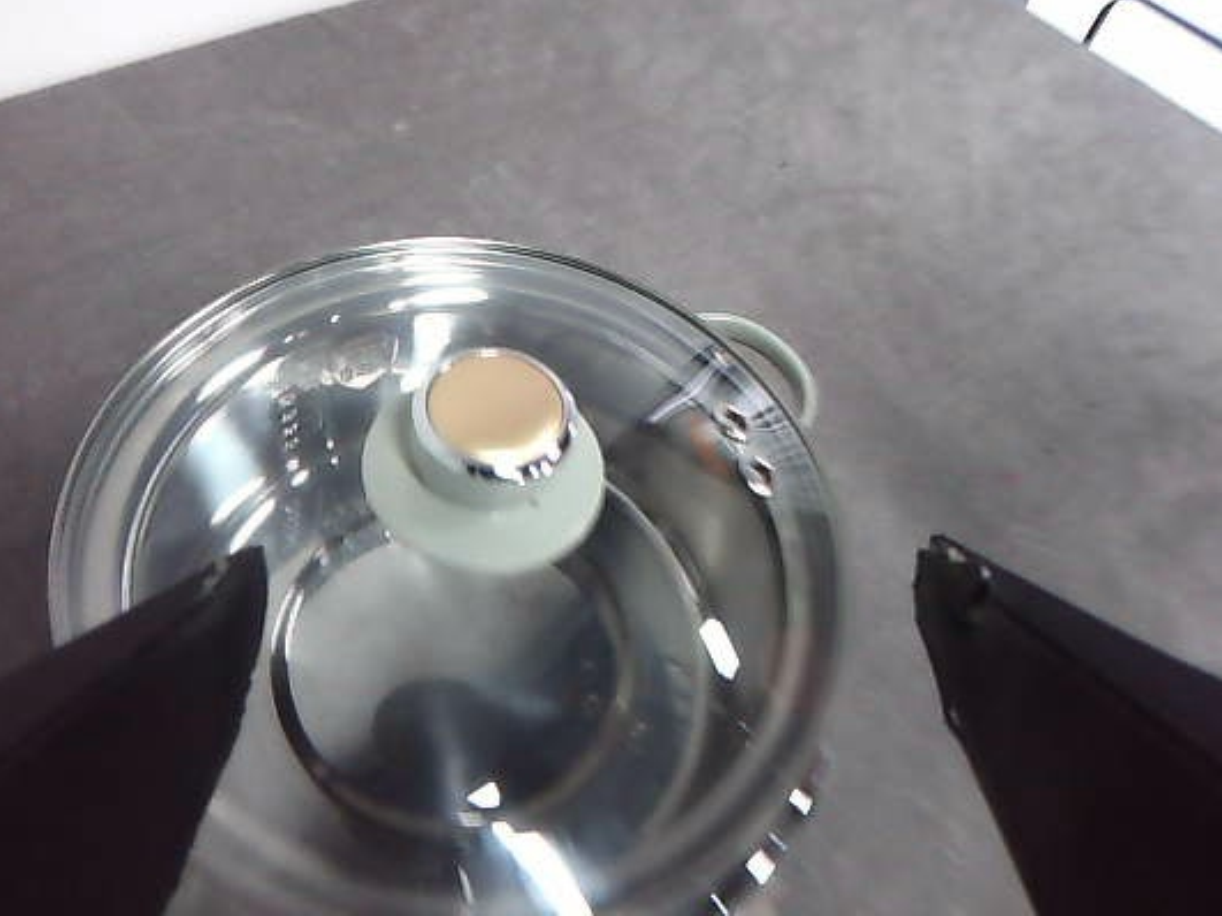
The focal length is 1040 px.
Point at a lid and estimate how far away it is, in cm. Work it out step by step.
Position in the image: (530, 507)
Endpoints: (51, 572), (831, 581)
Size in pixels = √((831 − 51)² + (581 − 572)²) = 780 px
Real size ≈ 23.8 cm
Distance = focal length × real size / size in pixels = 1040 × 23.8 / 780 = 31.7 cm
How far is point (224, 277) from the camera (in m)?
0.556
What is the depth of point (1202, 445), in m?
0.600
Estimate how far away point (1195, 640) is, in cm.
51.3
